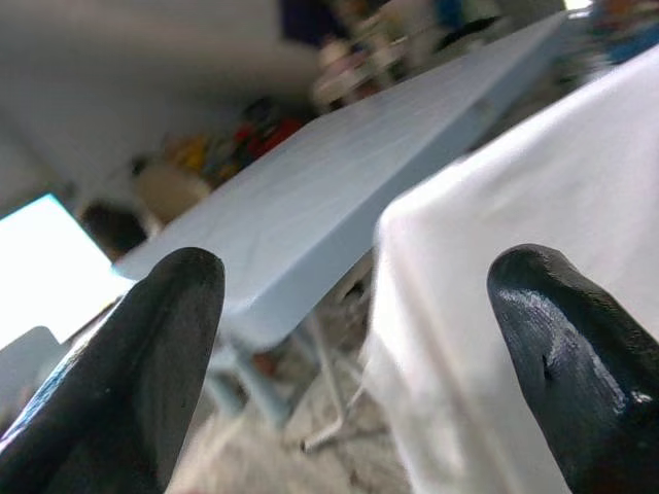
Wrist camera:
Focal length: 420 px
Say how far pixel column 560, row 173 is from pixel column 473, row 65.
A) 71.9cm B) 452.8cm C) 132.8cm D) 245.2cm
A
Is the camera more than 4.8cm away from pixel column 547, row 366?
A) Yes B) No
A
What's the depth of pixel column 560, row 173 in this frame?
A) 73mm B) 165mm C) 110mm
B
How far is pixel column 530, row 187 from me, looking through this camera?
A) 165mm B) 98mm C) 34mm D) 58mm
A
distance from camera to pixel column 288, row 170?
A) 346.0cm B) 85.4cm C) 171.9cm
B
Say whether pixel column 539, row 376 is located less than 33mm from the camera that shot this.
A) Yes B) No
B
